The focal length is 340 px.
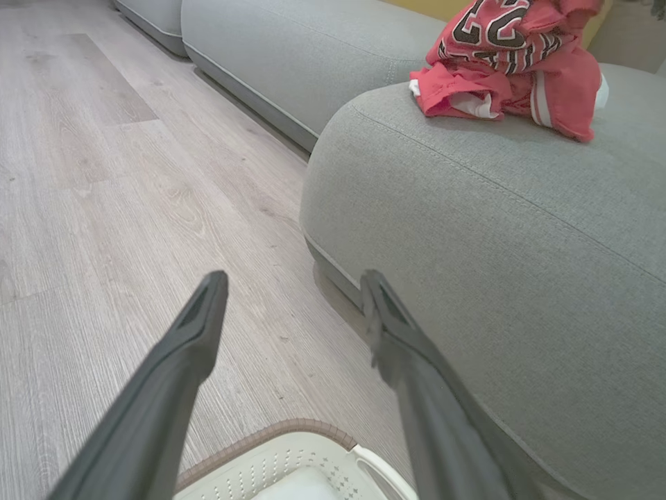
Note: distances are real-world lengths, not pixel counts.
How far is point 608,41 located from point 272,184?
1116mm

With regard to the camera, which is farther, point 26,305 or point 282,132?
point 282,132

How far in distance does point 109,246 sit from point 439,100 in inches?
24.74

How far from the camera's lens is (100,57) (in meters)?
1.392

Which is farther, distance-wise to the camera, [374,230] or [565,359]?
[374,230]

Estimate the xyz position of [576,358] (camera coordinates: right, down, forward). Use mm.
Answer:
(218, 97, 319)

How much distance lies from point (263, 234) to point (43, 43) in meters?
1.727

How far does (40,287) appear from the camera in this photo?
53.0cm

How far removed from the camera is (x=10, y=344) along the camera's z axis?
45.2 cm

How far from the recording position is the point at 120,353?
481 mm

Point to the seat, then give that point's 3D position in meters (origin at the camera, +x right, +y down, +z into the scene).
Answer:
(519, 278), at (0.176, 0.027, 0.335)

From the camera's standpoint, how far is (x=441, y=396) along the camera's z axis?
0.222 feet

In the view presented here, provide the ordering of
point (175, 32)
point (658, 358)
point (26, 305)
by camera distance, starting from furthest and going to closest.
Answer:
point (175, 32), point (26, 305), point (658, 358)

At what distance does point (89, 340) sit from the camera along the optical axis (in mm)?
485

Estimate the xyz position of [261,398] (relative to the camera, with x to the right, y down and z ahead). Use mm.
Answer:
(-103, 212, 480)

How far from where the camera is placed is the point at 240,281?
0.625 m

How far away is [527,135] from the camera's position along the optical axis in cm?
39.0

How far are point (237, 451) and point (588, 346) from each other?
12.63 inches
